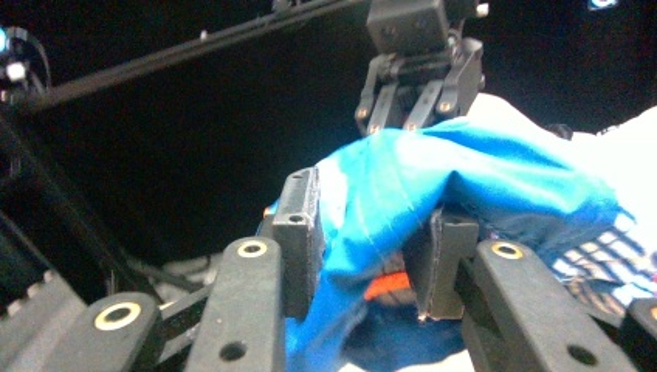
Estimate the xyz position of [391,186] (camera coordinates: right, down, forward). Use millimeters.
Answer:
(19, 0, 101)

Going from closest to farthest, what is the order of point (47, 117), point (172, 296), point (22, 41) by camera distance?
1. point (22, 41)
2. point (47, 117)
3. point (172, 296)

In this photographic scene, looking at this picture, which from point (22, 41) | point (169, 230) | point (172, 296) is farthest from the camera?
point (172, 296)

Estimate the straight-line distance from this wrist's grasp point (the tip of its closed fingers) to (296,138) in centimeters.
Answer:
113.9

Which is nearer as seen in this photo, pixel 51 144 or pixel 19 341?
pixel 51 144

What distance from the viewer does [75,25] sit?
42.06 inches

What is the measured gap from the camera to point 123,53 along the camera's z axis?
1109mm

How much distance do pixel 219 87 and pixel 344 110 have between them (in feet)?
1.408

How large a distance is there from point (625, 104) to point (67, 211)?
1.934 meters

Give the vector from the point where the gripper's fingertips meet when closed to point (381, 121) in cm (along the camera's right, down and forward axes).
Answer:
(2.5, -5.0, 10.8)

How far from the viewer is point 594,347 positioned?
0.049 metres

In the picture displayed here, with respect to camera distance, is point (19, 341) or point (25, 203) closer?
point (25, 203)

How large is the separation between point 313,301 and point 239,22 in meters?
1.130

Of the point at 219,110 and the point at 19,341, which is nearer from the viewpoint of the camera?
the point at 219,110

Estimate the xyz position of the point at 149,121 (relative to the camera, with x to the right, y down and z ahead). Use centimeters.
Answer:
(-64.5, -23.3, 120.5)

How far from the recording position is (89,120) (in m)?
1.200

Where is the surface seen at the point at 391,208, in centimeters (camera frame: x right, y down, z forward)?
(1.7, 0.6, 9.0)

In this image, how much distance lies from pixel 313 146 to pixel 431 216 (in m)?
1.178

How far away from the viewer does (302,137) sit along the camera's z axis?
1227 millimetres

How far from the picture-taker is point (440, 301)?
83mm

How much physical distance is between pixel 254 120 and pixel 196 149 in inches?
10.57

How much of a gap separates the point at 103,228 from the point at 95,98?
0.519 meters

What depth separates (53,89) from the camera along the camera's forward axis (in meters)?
1.113

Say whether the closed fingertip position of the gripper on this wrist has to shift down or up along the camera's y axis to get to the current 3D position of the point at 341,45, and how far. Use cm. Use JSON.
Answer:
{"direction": "up", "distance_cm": 44.0}

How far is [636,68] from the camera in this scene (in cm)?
98.4

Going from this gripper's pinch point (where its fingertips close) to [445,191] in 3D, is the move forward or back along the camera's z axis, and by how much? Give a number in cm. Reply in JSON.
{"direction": "back", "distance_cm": 3.0}

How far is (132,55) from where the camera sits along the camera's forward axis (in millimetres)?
1110
